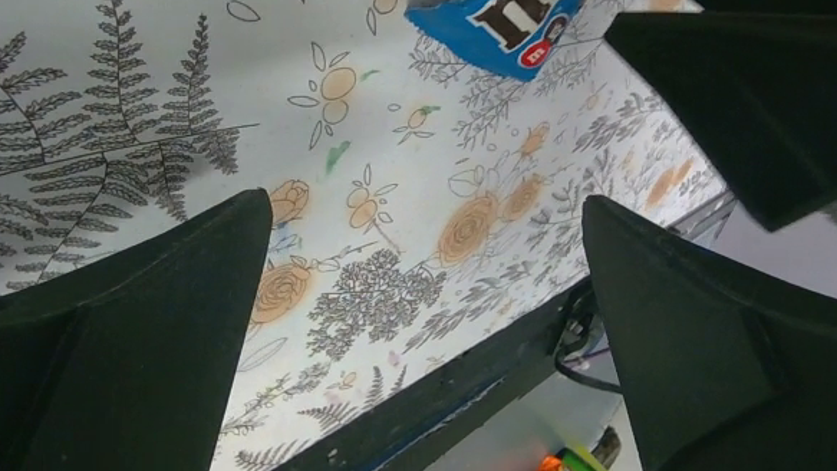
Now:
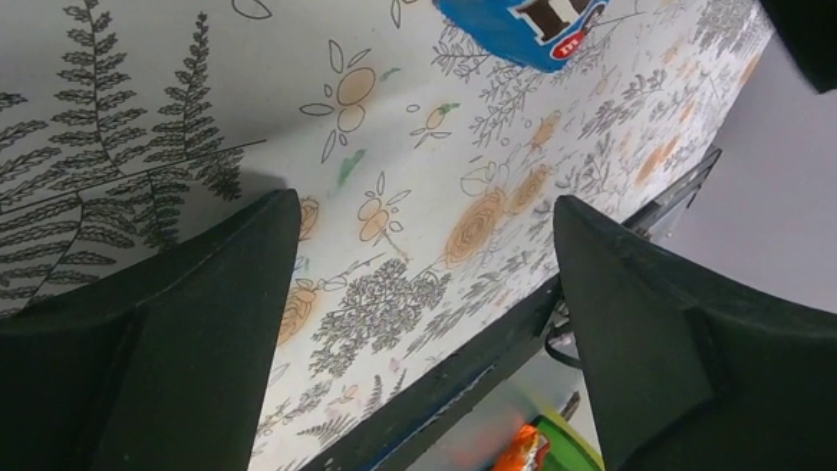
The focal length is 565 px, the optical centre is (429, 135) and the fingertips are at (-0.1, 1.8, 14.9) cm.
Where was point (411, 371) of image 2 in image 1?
[412, 368]
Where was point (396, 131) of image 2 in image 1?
[380, 127]
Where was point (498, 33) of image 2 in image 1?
[468, 42]
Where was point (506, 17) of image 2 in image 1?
[466, 26]
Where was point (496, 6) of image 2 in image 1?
[455, 15]
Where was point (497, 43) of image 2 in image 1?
[470, 52]
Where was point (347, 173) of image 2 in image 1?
[334, 161]
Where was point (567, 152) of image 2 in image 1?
[562, 164]
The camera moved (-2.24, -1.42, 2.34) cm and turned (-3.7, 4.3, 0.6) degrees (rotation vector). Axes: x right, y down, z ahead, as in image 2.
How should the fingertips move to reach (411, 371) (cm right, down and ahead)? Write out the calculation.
Match in image 1: (412, 368)
Lens distortion: small
Without the rotation = (412, 368) rotated by (3.7, -4.3, -0.6) degrees = (373, 328)
Shift in y = 328 - 371 = -43 px
Pixels from centre = 328 - 135 = 193 px
Depth = (focal length * move down - pixels from centre * move ahead) / shift = (565 * (-1.42) - 193 * 2.34) / (-43) = (-802.3 - 451.62) / (-43) = -1253.92 / (-43) = 29.2 cm
Right of the camera = (x - centre x) * depth / focal length = (411 - 429) * 29.2 / 565 = -0.9 cm
Down from the camera = (y - centre y) * depth / focal length = (371 - 135) * 29.2 / 565 = 12.2 cm
From the fingertips = (right, down, depth) - fingertips = (-0.9, 12.2, 29.2) - (-0.1, 1.8, 14.9) = (-0.8, 10.4, 14.3) cm
Would closing now pinch that exact spot? no
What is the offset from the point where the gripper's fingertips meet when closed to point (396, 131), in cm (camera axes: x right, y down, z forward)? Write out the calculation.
Match in image 1: (380, 127)
Lens distortion: small
Without the rotation = (380, 127) rotated by (3.7, -4.3, -0.6) degrees = (336, 91)
Shift in x = 336 - 396 = -60 px
Pixels from centre = 336 - 429 = -93 px
Depth = (focal length * move right - pixels from centre * move ahead) / shift = (565 * (-2.24) - (-93) * 2.34) / (-60) = (-1265.6 - (-217.62)) / (-60) = -1047.98 / (-60) = 17.5 cm
Right of the camera = (x - centre x) * depth / focal length = (396 - 429) * 17.5 / 565 = -1.0 cm
Down from the camera = (y - centre y) * depth / focal length = (131 - 135) * 17.5 / 565 = -0.1 cm
From the fingertips = (right, down, depth) - fingertips = (-1.0, -0.1, 17.5) - (-0.1, 1.8, 14.9) = (-0.9, -1.9, 2.6) cm
Would closing now pinch that exact spot? no
